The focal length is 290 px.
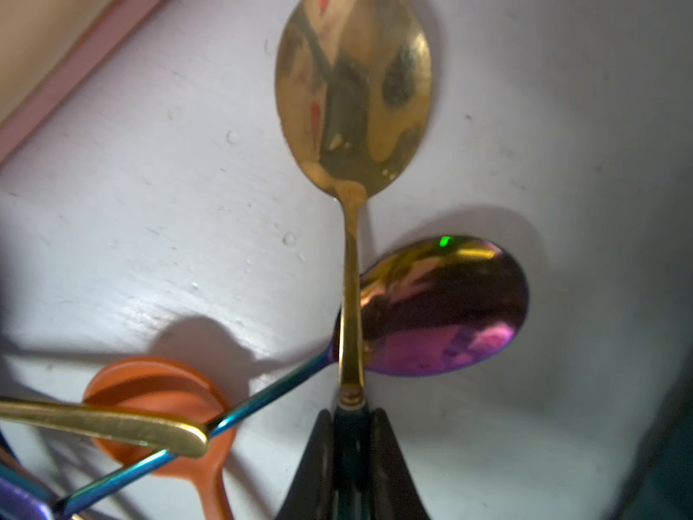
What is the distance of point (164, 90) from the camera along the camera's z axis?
0.074 metres

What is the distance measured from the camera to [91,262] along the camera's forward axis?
3.28 inches

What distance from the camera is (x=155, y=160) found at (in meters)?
0.078

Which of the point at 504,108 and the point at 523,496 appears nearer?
the point at 504,108

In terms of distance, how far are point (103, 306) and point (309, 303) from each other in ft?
0.201

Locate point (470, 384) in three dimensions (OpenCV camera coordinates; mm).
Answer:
(41, 38, 96)

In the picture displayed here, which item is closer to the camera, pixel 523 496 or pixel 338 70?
pixel 338 70

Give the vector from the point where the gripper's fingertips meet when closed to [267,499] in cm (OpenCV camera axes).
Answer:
(-2.8, 2.9, 0.7)

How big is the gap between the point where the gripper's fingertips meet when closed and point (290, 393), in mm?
20

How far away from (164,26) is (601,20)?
11.4 cm

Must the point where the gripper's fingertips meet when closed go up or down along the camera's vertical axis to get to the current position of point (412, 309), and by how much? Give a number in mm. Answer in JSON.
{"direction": "up", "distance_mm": 37}

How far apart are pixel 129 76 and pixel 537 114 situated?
109 millimetres

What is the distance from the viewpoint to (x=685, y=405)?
0.099 m

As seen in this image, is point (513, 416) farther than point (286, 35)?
Yes

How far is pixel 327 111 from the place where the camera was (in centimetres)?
7.5

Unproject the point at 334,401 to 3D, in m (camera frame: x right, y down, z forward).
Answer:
(-0.004, 0.043, 0.096)

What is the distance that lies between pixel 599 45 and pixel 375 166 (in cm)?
6.8

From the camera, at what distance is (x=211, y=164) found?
0.079m

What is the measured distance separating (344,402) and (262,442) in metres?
0.039

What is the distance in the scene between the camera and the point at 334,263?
8.8 cm

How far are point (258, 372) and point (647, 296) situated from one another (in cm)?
12.5

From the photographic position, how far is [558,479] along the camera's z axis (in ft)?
0.338

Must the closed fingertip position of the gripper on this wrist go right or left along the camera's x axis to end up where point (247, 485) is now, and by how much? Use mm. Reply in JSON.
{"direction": "left", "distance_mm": 34}

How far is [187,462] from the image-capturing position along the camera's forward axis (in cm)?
9.5

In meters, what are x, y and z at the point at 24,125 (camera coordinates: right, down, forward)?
(-0.079, -0.031, 0.070)
